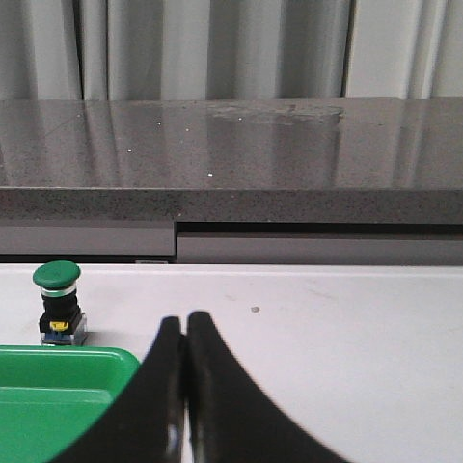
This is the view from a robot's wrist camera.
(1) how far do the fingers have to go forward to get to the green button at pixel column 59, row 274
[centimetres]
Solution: 25.0 cm.
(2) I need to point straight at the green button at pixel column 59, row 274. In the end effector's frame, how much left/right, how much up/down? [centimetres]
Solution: 10.5 cm left, 10.7 cm down.
